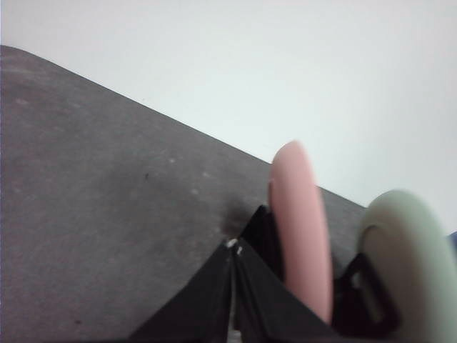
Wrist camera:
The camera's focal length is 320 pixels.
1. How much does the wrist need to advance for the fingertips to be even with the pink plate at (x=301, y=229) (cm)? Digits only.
13.6
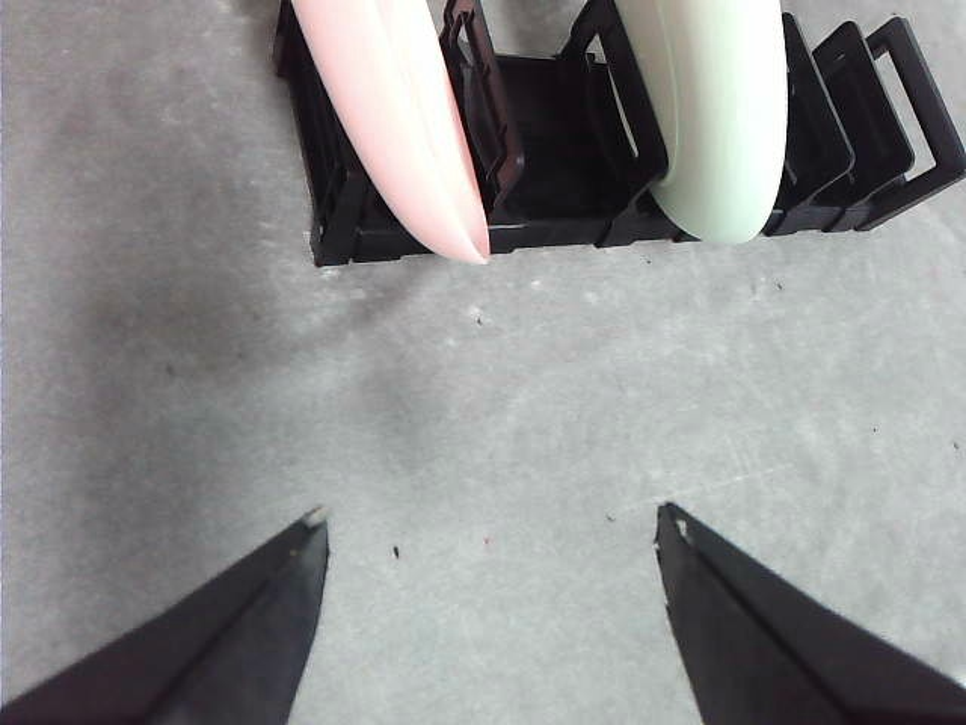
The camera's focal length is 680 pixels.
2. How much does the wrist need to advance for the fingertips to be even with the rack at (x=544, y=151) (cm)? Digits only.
30.3
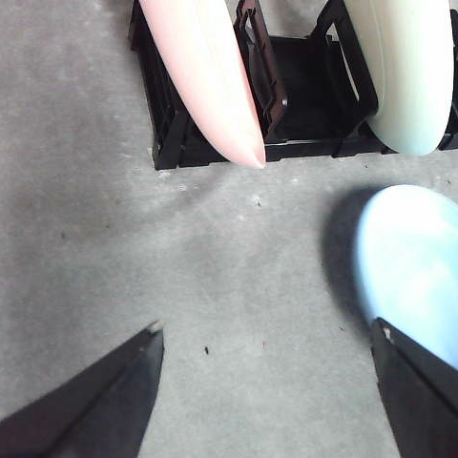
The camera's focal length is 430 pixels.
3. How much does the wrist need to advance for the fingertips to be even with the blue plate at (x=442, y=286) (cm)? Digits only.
25.1
